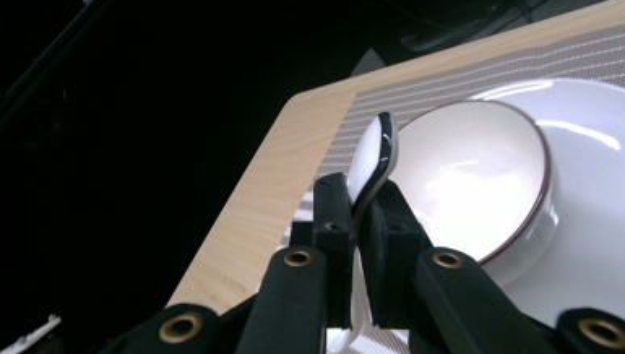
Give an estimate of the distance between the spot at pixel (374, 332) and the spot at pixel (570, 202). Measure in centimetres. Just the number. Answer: 15.0
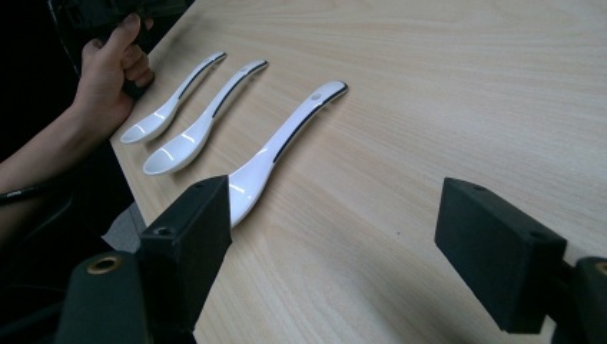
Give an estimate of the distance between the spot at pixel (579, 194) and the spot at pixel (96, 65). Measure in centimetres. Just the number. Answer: 42.9
